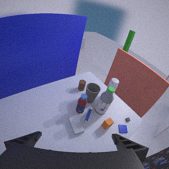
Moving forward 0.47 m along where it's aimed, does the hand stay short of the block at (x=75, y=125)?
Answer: No
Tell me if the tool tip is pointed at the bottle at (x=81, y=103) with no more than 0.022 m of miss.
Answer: No
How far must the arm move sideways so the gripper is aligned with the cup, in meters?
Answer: 0.042 m to the right
